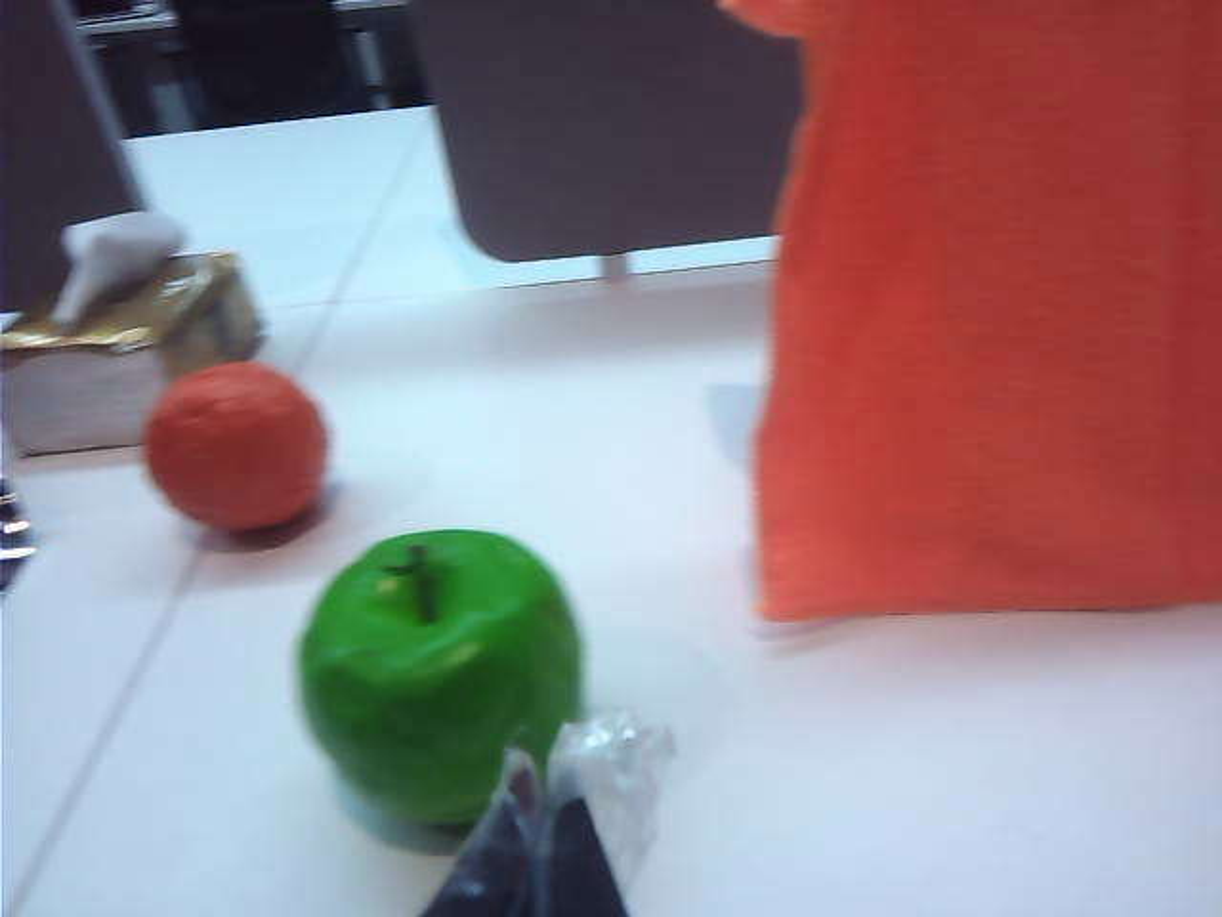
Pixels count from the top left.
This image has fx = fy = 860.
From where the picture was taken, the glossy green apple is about 216 millimeters away.
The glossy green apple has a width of 76 millimeters.
